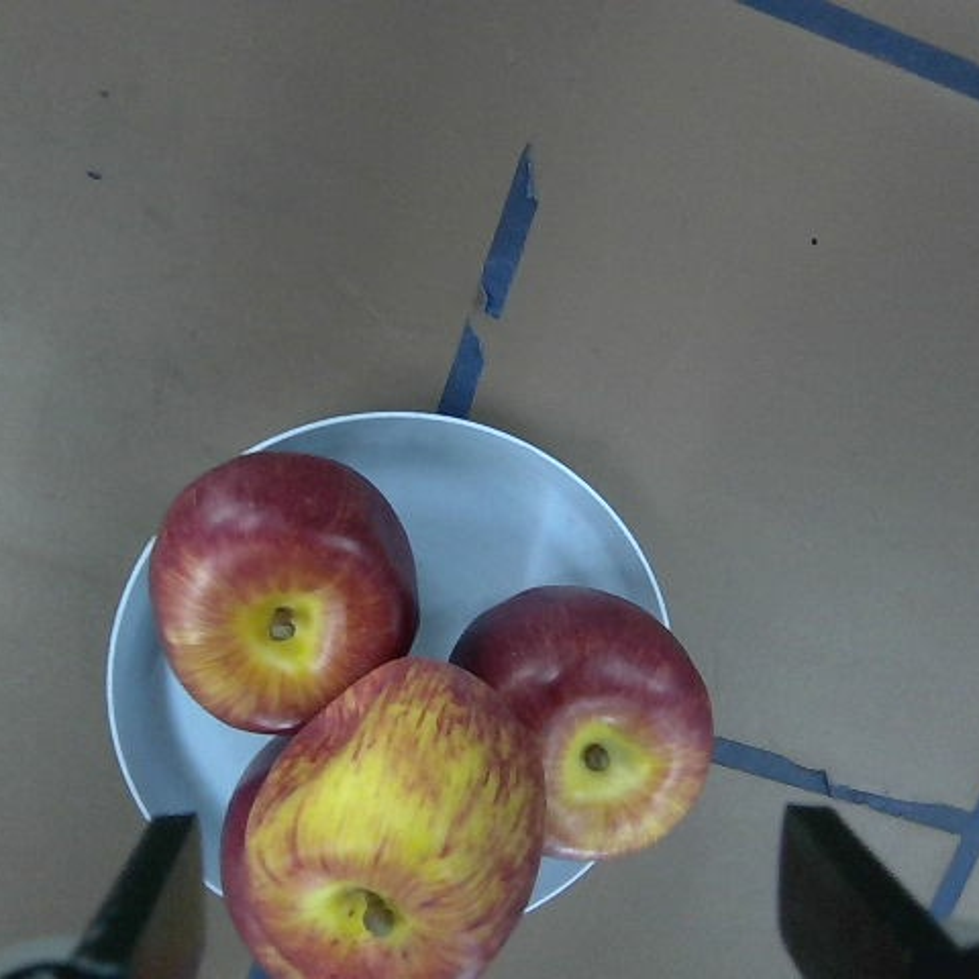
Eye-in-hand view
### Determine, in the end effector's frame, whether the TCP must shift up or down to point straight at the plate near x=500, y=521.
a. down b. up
b.

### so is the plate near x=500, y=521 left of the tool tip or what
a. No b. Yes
a.

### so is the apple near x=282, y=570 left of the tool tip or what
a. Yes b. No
a.

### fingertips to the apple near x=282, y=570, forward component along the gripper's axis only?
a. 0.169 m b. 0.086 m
b.

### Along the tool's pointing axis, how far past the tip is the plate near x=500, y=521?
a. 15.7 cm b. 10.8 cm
a.

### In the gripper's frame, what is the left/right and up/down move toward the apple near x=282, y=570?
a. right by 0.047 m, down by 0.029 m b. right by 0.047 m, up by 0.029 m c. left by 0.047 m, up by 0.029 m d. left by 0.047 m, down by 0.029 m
c.

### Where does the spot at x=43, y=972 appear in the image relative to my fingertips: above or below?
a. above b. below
b.

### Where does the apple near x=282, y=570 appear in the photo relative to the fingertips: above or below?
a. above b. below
a.

